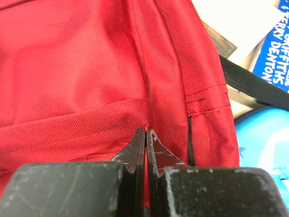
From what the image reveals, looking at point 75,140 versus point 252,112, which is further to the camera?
point 252,112

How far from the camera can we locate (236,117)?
215mm

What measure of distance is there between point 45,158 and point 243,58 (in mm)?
233

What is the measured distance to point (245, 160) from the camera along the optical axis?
0.188 metres

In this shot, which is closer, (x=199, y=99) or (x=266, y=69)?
(x=199, y=99)

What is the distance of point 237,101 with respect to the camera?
22.8 cm

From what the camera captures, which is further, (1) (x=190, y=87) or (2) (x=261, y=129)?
(2) (x=261, y=129)

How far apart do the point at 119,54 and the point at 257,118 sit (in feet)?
0.540

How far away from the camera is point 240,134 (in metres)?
0.195

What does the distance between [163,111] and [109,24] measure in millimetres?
107

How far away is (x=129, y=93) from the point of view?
16.5cm

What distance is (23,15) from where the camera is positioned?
9.22 inches

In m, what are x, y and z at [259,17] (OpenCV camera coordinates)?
(0.126, -0.107, 0.199)

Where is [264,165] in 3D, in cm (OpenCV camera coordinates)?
(12.2, 5.7, 18.4)

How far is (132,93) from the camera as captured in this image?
164mm

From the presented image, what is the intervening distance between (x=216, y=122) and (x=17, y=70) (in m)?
0.237

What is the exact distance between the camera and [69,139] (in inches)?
6.18
